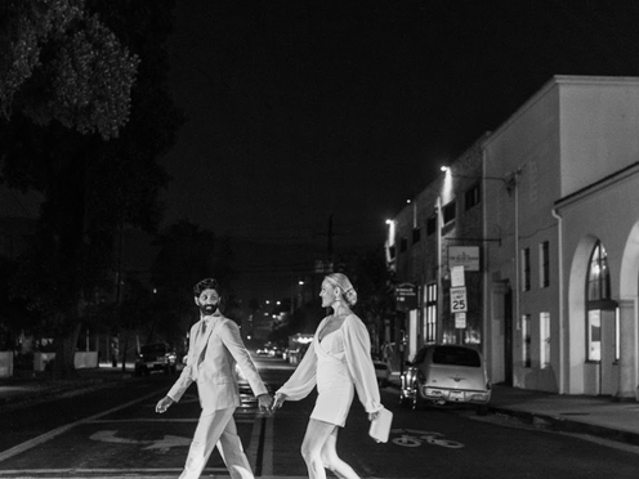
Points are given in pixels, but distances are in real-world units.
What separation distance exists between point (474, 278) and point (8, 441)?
27.7 metres

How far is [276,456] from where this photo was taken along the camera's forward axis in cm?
1243

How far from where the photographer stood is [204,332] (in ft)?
25.1

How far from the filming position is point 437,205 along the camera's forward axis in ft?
161

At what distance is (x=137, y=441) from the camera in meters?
14.1

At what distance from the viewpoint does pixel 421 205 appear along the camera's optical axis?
2143 inches

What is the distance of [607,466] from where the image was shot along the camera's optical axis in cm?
1234

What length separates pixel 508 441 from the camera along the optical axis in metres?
15.3

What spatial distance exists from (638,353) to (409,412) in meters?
6.04

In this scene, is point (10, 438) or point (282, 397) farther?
point (10, 438)

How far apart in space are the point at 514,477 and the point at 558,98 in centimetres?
1963

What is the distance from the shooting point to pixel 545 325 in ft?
101

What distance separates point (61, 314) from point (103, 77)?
1937 cm

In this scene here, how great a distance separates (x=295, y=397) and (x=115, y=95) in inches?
536

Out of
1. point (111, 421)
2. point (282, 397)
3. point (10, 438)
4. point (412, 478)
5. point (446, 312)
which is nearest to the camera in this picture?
point (282, 397)

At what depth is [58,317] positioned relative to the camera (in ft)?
122

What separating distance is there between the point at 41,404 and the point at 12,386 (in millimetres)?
9279

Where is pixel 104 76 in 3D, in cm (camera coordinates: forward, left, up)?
(1960, 409, 310)

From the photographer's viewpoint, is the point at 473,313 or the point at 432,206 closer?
the point at 473,313

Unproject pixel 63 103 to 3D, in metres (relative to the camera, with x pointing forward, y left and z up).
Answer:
(19.65, 4.89, 2.59)

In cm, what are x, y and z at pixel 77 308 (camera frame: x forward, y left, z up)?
(3767, 891, -255)

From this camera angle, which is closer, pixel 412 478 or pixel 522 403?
pixel 412 478

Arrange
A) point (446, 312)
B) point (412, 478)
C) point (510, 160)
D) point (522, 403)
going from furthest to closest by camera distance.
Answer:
point (446, 312)
point (510, 160)
point (522, 403)
point (412, 478)
